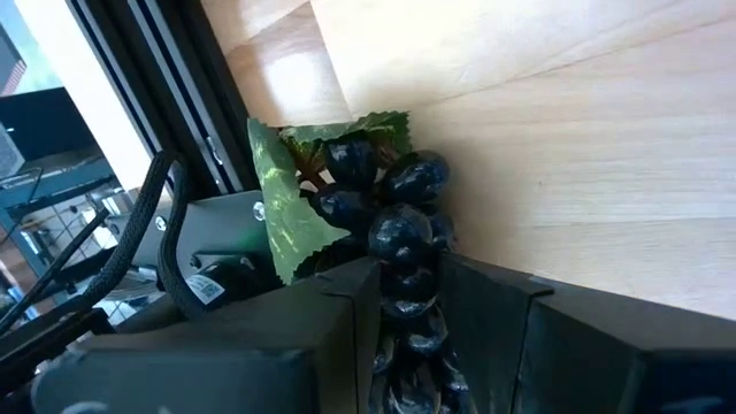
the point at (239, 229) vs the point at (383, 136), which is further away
point at (239, 229)

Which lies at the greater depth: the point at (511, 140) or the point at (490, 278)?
point at (511, 140)

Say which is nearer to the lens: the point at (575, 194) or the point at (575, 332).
point at (575, 332)

